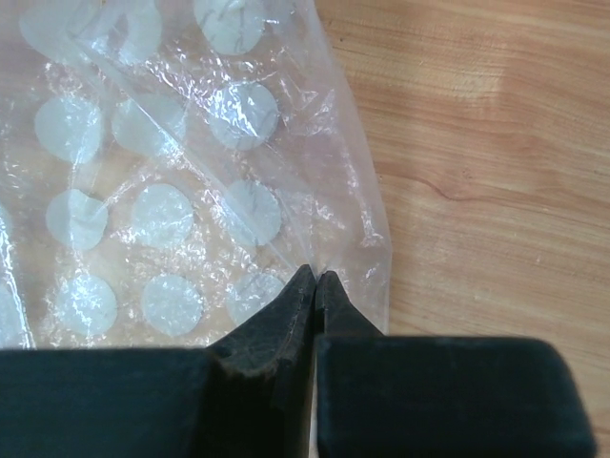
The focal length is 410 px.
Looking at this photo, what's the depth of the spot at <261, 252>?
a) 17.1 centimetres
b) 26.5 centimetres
a)
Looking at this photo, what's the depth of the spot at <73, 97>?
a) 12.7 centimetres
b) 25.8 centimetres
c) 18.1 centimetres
c)
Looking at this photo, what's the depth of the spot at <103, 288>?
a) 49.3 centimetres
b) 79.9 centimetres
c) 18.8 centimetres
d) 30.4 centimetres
c)
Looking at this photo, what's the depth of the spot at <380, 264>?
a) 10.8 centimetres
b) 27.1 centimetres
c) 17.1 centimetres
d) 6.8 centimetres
c)
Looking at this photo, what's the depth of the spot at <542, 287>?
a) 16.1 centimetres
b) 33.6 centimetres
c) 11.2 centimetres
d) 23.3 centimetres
a)
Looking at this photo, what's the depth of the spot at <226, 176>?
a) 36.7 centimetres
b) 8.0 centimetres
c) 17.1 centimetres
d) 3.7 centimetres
c)
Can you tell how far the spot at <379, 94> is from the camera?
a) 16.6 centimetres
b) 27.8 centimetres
a)
